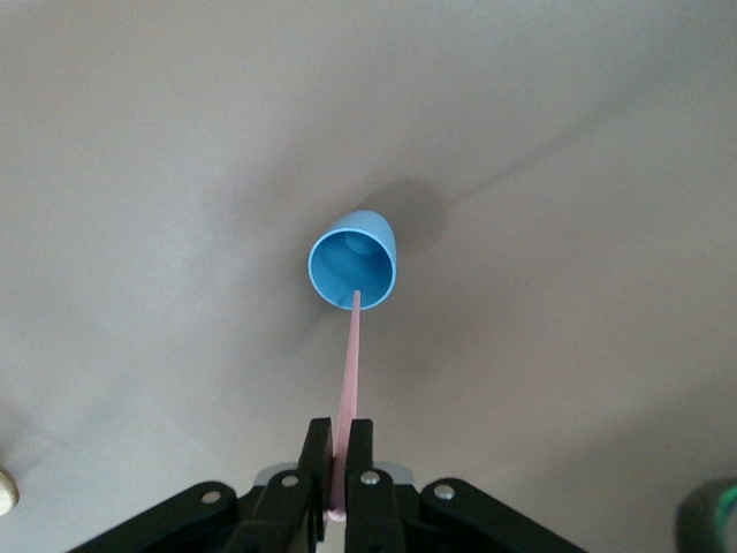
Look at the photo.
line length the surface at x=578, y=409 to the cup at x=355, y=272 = 0.334 m
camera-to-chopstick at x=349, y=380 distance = 0.196 m
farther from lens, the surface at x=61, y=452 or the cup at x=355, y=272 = the surface at x=61, y=452
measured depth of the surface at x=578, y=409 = 0.548 m
